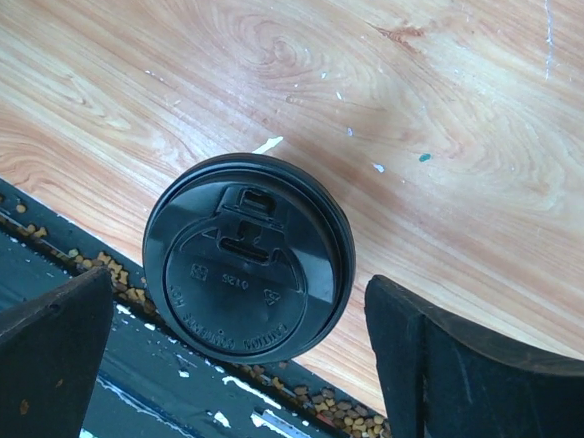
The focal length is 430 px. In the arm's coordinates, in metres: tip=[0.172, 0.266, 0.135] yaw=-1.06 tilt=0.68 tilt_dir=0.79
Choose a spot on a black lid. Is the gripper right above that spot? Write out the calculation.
Black lid: pixel (251, 258)
Spot straight below the gripper: (248, 265)
Error right in the picture ~ 0.001 m
Error up in the picture ~ 0.003 m
Picture right, in the arm's axes = (cos(yaw), sin(yaw)) = (cos(-1.06), sin(-1.06)) = (0.489, -0.872)
Picture up, in the arm's axes = (-sin(yaw), cos(yaw)) = (0.872, 0.489)
Move = error right * picture right + error up * picture up = 0.001 * (0.489, -0.872) + 0.003 * (0.872, 0.489) = (0.003, 0.001) m
Target = tip + move = (0.172, 0.266) + (0.003, 0.001) = (0.175, 0.267) m
Length of the move = sqrt(0.003**2 + 0.001**2) = 0.003 m
Lined up (within 0.02 m)? 0.003 < 0.02, so yes
